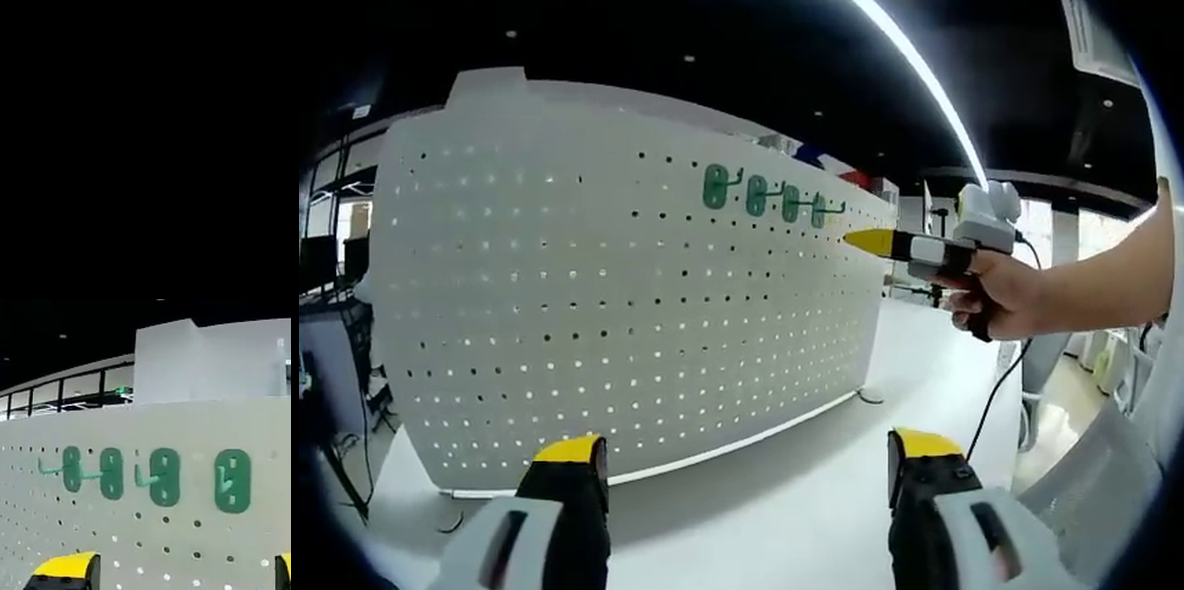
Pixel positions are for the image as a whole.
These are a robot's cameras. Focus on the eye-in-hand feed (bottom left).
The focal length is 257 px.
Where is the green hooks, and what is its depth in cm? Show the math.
Location: (164, 476)
Edge pixels: (158, 448), (158, 504)
Span in the image = 504 − 448 = 56 px
Real span ≈ 4.4 cm
Depth = focal length × real span / span in the image = 257 × 4.4 / 56 = 20.2 cm
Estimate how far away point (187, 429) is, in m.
0.188
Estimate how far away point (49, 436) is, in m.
0.251
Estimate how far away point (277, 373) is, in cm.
250.9
